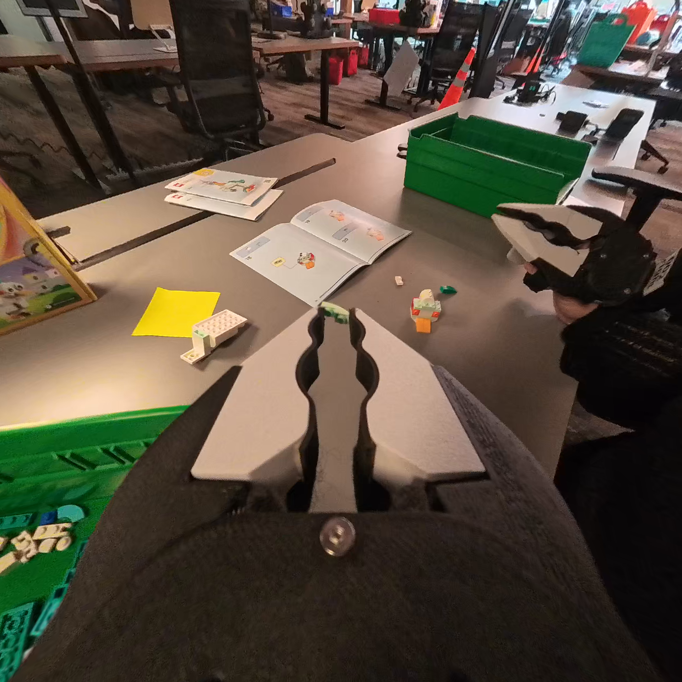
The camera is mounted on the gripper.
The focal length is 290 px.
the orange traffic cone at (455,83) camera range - 10 ft.
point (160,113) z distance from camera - 10 ft.
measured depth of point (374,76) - 16 ft.
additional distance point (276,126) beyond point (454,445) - 10 ft.
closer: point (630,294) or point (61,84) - Point (630,294).
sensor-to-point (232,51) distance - 5 ft.
